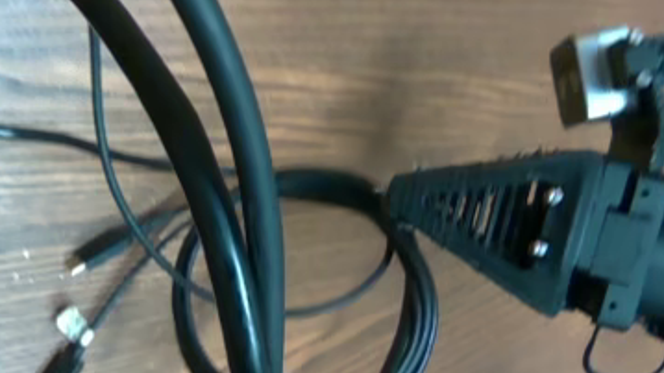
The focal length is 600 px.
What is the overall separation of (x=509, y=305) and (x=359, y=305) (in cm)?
19.1

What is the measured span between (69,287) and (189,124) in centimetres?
22.0

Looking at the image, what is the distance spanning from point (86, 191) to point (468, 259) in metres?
0.172

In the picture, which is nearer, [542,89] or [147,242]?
[147,242]

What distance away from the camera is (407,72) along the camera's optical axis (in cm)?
40.8

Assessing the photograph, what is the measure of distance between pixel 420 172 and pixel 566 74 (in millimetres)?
90

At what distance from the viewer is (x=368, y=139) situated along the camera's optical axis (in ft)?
1.281

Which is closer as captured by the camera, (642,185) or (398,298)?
(642,185)

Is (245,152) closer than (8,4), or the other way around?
(245,152)

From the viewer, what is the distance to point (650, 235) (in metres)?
0.243

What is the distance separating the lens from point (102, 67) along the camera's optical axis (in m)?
0.265

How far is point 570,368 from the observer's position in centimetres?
63.8

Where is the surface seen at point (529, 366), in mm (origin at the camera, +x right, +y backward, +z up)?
(183, -575, -169)

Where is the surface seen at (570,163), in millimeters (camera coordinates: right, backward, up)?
(93, -245, 9)

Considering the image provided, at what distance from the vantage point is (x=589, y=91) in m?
0.281

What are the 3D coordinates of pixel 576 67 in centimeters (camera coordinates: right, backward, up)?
(11.0, -28.7, 5.4)

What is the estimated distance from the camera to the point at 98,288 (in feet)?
0.903

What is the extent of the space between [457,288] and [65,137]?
32.6 cm

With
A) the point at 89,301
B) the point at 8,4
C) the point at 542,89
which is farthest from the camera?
the point at 542,89

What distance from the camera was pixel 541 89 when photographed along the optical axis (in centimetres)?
52.8

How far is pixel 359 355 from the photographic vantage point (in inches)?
16.15

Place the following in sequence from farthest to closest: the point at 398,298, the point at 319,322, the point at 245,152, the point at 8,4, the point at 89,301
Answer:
the point at 398,298 > the point at 319,322 > the point at 89,301 > the point at 8,4 > the point at 245,152

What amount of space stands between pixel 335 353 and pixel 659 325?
189mm
